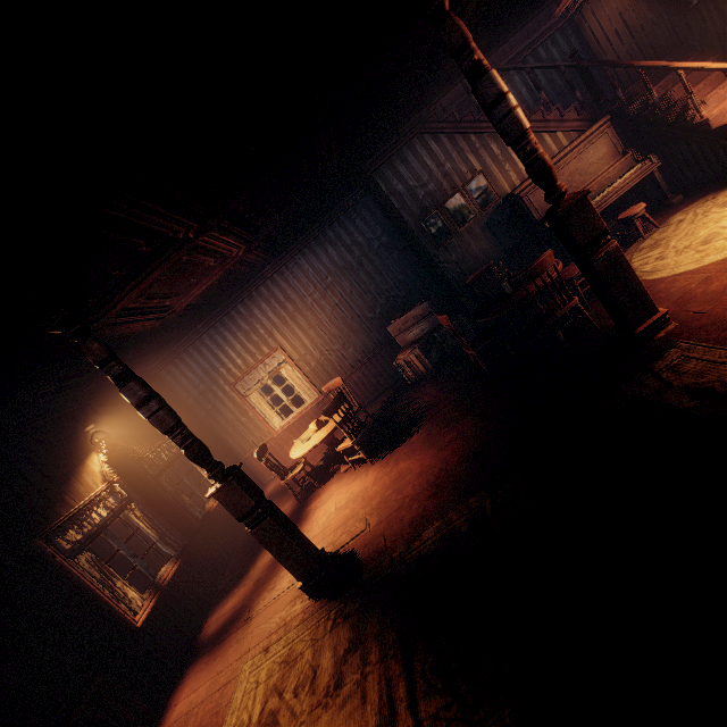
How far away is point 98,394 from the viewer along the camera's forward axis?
655cm

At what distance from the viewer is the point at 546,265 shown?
430 centimetres

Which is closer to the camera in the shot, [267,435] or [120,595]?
[120,595]

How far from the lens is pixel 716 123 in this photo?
5.40 m

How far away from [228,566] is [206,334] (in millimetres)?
4928

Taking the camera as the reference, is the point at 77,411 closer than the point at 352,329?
Yes

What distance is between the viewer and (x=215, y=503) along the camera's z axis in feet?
23.4

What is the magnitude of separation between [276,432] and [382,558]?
5.65m

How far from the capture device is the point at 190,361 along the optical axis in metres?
8.62

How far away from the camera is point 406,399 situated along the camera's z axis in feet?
23.9

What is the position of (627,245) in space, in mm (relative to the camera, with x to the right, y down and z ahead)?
(4396, -1957, 6051)

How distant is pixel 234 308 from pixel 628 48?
949cm

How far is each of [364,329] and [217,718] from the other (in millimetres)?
6796

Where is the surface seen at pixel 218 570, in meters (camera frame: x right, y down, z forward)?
(-2.48, 3.55, 6.22)

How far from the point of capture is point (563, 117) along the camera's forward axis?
264 inches

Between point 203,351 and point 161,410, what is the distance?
5.22 m

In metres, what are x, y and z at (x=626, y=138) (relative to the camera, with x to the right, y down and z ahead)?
(4.90, -4.20, 6.78)

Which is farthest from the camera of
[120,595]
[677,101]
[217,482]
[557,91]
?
[557,91]

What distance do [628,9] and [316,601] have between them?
1073 centimetres

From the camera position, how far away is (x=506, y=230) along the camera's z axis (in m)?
7.10

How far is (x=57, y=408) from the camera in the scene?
5.71 metres

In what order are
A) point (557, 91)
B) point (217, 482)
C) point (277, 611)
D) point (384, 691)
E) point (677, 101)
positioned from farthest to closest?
point (557, 91) → point (677, 101) → point (277, 611) → point (217, 482) → point (384, 691)

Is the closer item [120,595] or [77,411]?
[120,595]
